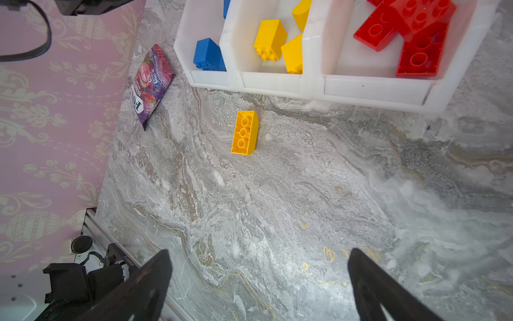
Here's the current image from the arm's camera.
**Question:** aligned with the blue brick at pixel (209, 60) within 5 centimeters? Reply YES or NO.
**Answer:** NO

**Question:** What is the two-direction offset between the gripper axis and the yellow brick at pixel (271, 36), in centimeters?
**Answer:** right 1.9 centimeters, up 11.8 centimeters

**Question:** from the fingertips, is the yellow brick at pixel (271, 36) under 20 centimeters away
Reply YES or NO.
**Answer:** NO

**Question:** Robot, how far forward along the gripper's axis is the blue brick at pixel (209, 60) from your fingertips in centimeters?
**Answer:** roughly 28.7 centimeters

